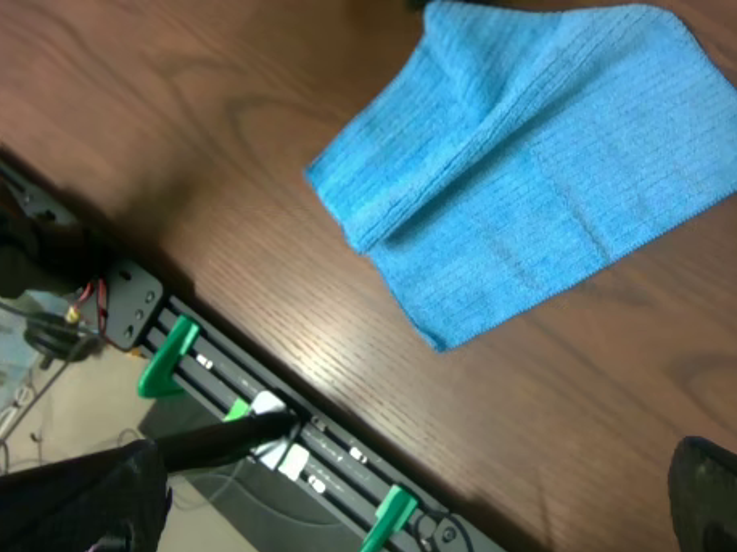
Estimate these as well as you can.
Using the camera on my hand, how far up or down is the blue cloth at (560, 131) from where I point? 1.3 centimetres up
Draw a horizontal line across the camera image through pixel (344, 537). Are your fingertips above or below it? Above
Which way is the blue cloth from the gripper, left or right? Right
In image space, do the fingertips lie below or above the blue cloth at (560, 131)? Below
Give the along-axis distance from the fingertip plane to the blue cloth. 35.3 centimetres
